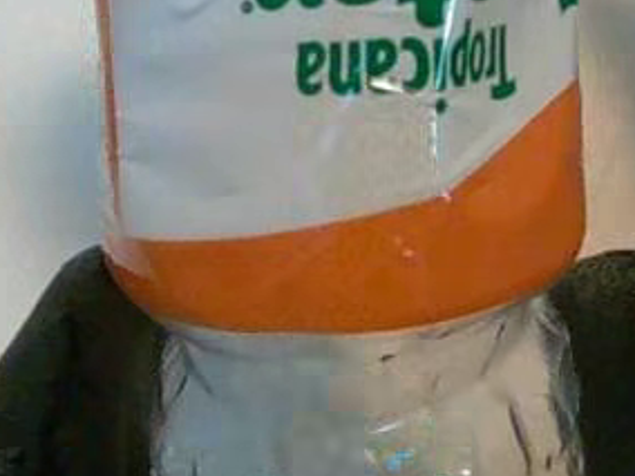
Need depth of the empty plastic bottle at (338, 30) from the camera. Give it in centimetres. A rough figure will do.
Roughly 7 centimetres

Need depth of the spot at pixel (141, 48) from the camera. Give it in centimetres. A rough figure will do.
Roughly 7 centimetres

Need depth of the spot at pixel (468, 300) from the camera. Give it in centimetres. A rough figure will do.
Roughly 7 centimetres

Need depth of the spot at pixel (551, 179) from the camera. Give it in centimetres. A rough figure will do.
Roughly 7 centimetres

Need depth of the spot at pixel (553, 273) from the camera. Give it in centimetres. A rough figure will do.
Roughly 7 centimetres

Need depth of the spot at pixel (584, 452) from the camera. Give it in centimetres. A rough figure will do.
Roughly 8 centimetres

